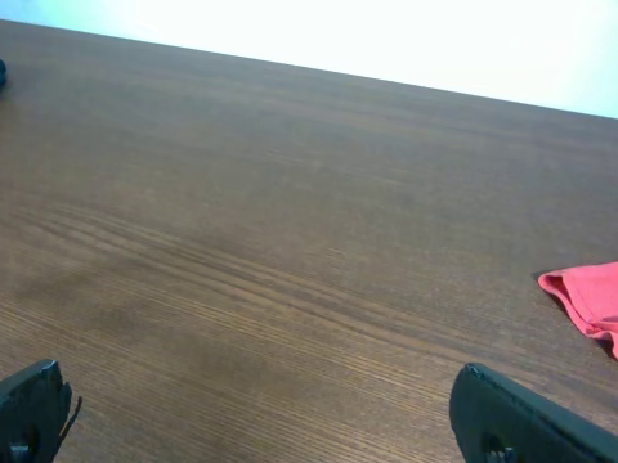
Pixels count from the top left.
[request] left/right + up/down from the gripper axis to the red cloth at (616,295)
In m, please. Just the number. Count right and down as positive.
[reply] [0.253, 0.093]
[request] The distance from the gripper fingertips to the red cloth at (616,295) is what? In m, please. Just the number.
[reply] 0.323
